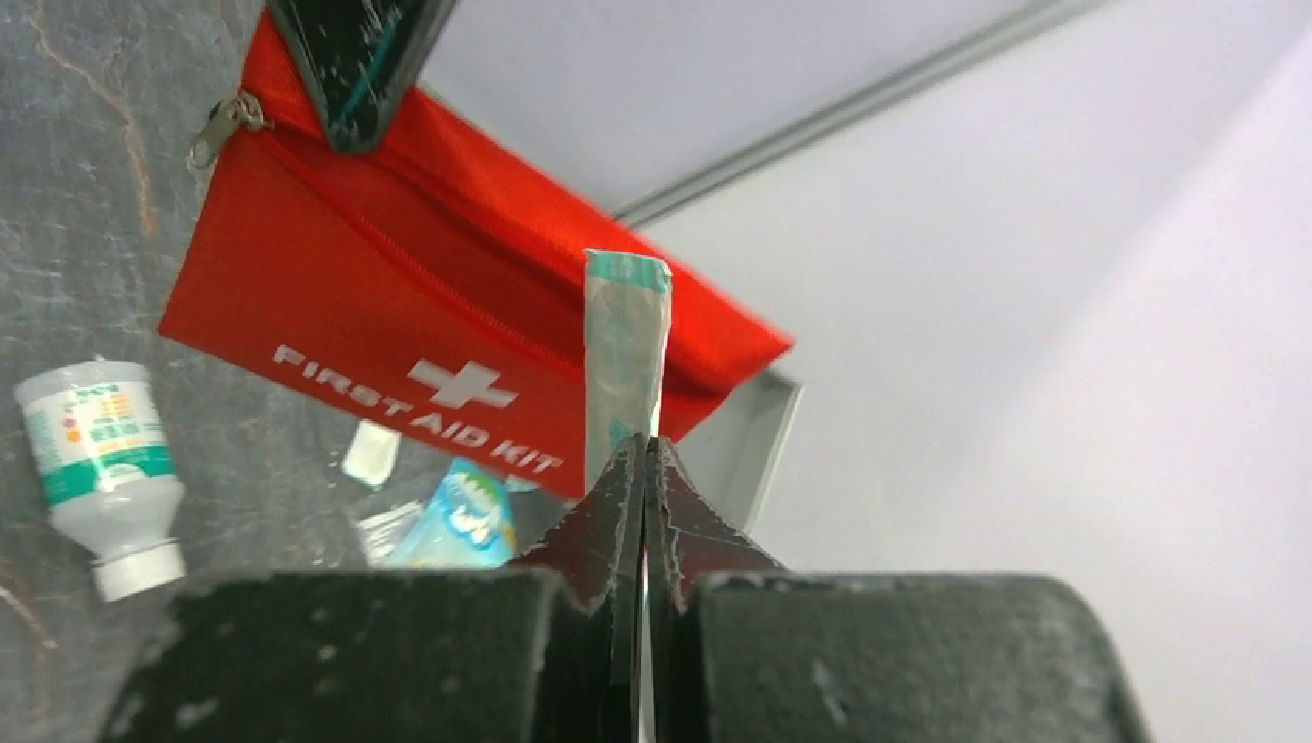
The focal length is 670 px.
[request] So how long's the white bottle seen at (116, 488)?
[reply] 9.9 centimeters
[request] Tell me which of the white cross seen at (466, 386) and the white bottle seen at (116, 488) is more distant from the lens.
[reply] the white bottle
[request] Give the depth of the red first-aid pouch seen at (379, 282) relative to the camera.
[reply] 20.8 centimeters
